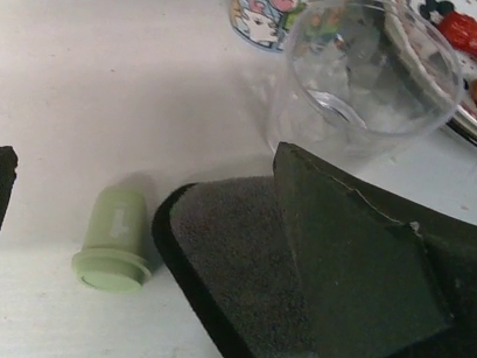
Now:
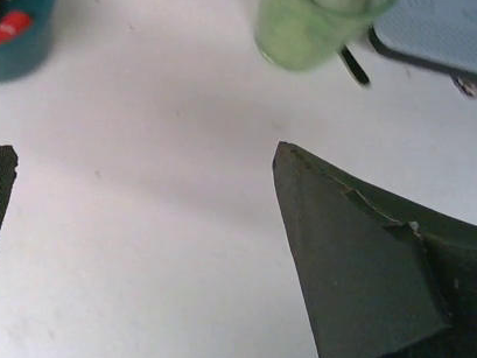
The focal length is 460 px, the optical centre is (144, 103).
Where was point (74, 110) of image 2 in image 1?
out of view
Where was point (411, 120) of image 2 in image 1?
[73, 10]
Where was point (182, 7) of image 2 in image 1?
out of view
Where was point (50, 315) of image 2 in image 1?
out of view
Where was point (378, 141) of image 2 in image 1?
[36, 43]
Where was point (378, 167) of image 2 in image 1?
[37, 69]
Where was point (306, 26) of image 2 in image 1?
out of view
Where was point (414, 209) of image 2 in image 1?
on the gripper
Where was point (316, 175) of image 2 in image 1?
on the gripper
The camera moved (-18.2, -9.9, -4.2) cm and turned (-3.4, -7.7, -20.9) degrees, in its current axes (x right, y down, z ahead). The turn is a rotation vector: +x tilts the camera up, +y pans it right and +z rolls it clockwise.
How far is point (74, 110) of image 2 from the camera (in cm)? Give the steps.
Match in image 1: out of view, so can't triangulate
Estimated depth: about 33.3 cm
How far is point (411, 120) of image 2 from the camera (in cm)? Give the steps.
Match in image 1: (73, 10)
Lens distortion: small
With the camera's turn undone = (73, 10) rotated by (3.4, 7.7, 20.9) degrees = (176, -26)
Shift in x = 176 - 411 = -235 px
Pixels from centre = 176 - 144 = 32 px
Depth = (focal length * move right - pixels from centre * move ahead) / shift = (460 * (-18.2) - 32 * (-4.2)) / (-235) = (-8372 - (-134.4)) / (-235) = -8237.6 / (-235) = 35.1 cm
